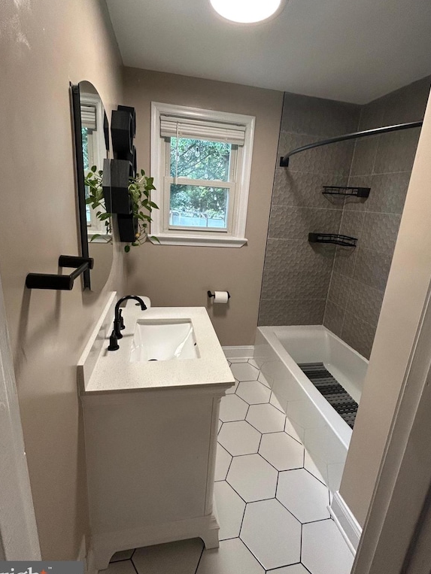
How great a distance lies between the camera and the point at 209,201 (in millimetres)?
2300

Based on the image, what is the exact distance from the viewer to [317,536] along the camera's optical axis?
4.37 feet

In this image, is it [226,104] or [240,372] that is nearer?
[226,104]

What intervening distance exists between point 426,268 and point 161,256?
182 centimetres

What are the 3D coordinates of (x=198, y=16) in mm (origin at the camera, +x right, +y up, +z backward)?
(-87, 1367, -1285)

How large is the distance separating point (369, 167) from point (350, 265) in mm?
816

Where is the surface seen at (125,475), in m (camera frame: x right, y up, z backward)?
(-0.36, -0.76, -1.13)

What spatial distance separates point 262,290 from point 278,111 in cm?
151

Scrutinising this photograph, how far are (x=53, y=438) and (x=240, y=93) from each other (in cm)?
238

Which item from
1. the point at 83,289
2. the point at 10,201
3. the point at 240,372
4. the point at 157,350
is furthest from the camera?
the point at 240,372

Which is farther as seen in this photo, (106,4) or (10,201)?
(106,4)

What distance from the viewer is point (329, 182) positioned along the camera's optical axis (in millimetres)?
2335

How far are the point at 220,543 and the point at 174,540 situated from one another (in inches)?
8.5

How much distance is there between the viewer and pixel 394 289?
104 centimetres

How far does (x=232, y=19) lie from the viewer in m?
1.17

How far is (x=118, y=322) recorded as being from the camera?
1368 mm

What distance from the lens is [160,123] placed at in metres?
1.99

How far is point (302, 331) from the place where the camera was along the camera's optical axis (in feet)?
8.57

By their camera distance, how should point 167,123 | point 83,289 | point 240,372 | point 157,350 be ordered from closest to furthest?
point 83,289
point 157,350
point 167,123
point 240,372

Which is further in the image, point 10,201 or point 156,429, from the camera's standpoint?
point 156,429

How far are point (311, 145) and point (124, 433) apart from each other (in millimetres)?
2071

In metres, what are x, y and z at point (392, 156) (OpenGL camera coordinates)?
(1.32, 0.98, -1.92)

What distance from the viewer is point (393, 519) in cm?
45
